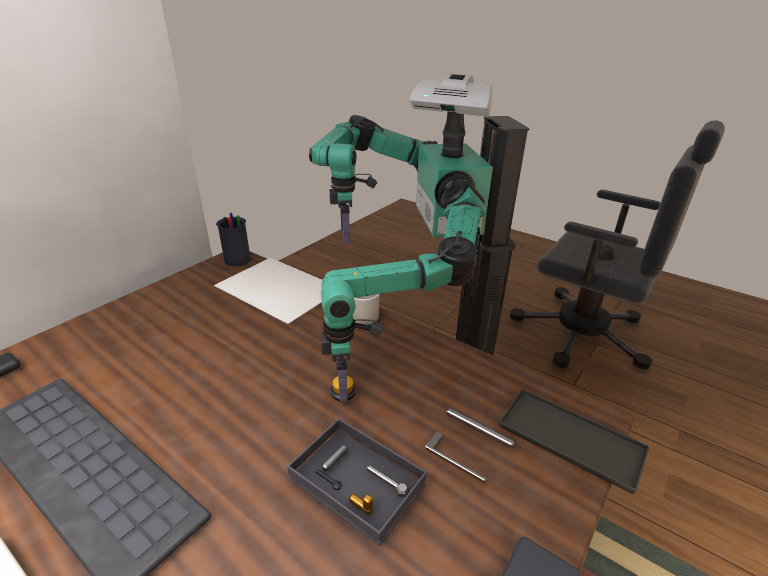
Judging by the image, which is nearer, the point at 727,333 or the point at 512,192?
the point at 512,192

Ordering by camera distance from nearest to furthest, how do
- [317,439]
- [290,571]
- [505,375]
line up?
[290,571], [317,439], [505,375]

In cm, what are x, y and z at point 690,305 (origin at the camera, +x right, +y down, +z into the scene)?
(183.7, 10.5, 279.8)

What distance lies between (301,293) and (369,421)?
0.563 meters

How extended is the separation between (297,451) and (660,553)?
4.336 ft

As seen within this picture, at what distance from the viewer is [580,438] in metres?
1.000

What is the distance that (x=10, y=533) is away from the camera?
809 mm

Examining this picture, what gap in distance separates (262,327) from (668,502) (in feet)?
5.163

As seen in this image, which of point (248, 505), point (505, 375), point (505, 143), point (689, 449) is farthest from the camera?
point (689, 449)

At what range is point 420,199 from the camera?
1511 millimetres

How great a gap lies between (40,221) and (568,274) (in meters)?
2.041

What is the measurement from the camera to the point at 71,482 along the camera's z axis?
34.27 inches

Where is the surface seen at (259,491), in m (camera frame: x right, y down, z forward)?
(-0.236, 0.386, 0.886)

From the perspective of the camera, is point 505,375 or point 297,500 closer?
point 297,500

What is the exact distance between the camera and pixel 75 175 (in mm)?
1372

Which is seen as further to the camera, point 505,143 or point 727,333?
point 727,333

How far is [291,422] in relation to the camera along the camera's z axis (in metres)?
1.030

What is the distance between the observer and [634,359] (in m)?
2.292

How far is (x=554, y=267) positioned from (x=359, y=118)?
1.236m

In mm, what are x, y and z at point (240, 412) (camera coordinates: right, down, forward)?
(-323, 281, 1052)

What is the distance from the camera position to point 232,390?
3.641 feet

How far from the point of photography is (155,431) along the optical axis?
1002 millimetres

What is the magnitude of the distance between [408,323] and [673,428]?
4.646ft
